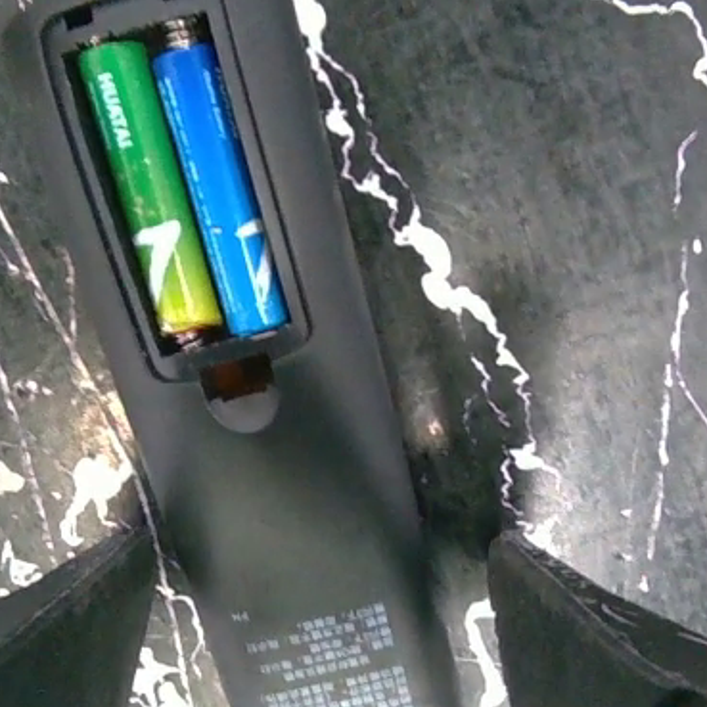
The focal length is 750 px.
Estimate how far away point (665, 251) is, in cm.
13.6
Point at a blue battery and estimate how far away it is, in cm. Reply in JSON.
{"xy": [196, 106], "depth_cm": 11.0}
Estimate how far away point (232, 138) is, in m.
0.112
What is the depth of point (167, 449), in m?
0.128
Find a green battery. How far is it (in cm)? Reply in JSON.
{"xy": [115, 68], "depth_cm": 10.8}
